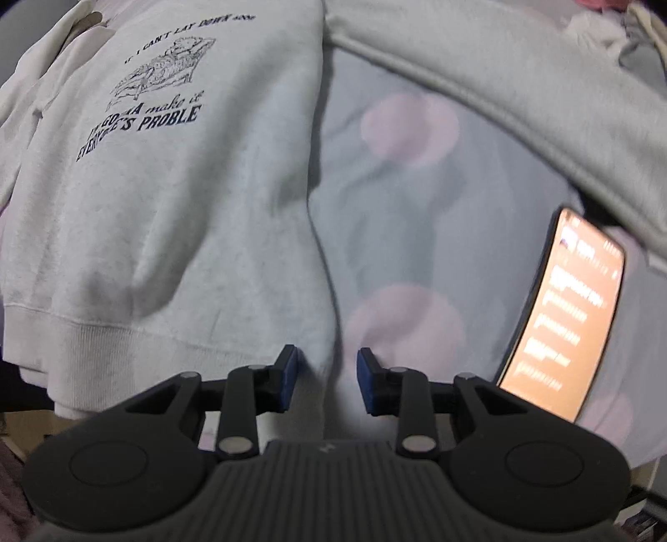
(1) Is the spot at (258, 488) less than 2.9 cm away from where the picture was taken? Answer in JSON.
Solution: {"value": false}
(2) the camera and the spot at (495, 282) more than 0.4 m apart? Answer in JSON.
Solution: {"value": false}
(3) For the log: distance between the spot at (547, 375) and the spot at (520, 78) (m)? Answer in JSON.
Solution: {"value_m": 0.270}
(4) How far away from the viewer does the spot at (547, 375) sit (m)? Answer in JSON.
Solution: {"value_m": 0.164}
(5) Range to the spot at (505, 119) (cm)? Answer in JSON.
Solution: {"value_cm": 21.1}
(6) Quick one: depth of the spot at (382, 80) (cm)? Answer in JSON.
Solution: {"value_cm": 23.5}
